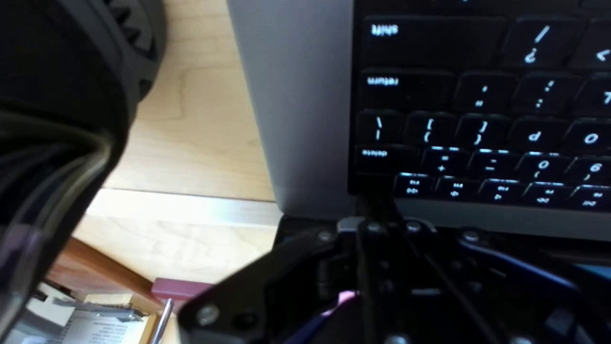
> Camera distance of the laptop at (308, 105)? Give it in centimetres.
Looks like 13.6 centimetres.
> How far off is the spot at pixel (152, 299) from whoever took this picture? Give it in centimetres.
Close to 30.3 centimetres.
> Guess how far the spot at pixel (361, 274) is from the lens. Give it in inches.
The spot at pixel (361, 274) sits about 3.7 inches away.
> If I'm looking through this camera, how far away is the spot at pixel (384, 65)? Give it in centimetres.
Roughly 11.7 centimetres from the viewpoint.
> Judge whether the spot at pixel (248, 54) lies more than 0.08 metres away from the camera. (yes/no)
Yes
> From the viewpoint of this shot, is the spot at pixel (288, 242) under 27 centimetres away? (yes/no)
Yes
